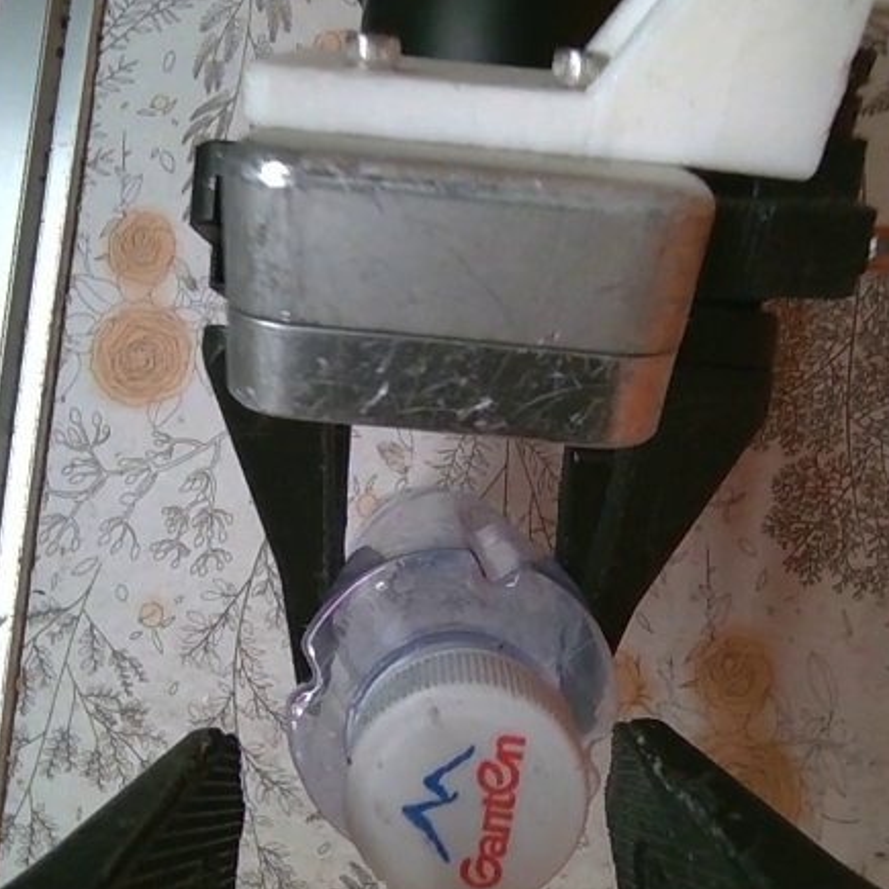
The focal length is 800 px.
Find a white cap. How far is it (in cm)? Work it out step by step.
Location: (471, 771)
Endpoints: (350, 766), (590, 792)
Size in the image = sqrt((590 - 350)^2 + (792 - 766)^2) = 241 px
Actual size: about 3.0 cm
Distance = focal length * actual size / size in the image = 800 * 3.0 / 241 = 10.0 cm
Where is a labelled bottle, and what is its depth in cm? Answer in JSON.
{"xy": [456, 704], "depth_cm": 9.7}
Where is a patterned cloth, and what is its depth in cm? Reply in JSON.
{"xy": [847, 628], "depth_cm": 27.4}
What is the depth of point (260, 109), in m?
0.067
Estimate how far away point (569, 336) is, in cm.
6.6
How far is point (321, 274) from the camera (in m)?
0.065
